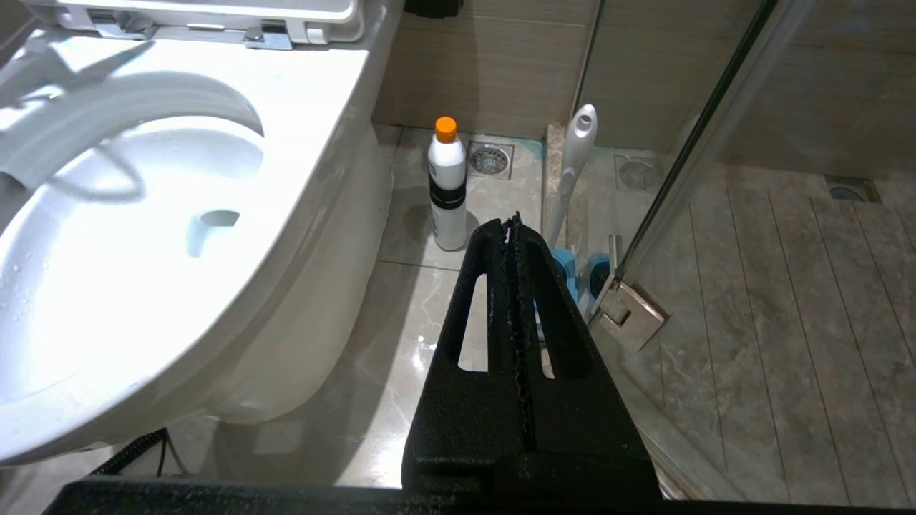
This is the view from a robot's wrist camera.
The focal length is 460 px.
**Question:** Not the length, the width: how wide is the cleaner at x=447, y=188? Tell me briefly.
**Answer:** The width of the cleaner at x=447, y=188 is 6.1 cm.

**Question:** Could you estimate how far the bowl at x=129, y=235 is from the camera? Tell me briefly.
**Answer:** Measured from the camera, the bowl at x=129, y=235 is 59.3 cm away.

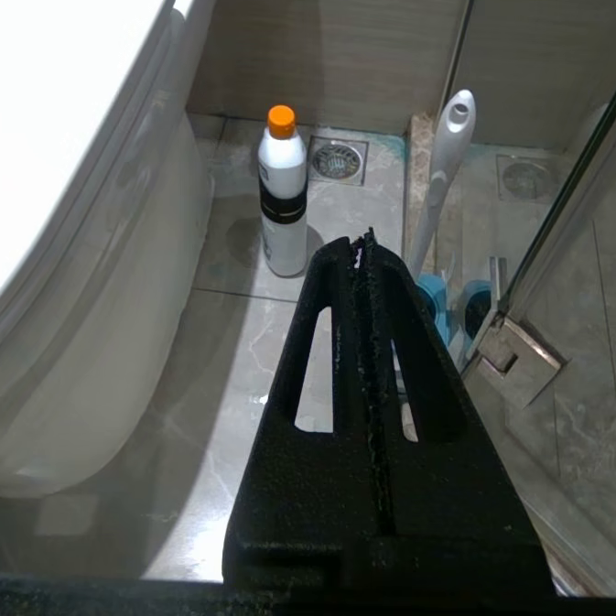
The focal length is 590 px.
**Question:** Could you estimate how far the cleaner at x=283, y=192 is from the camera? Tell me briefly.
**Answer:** Measured from the camera, the cleaner at x=283, y=192 is 74.3 cm away.

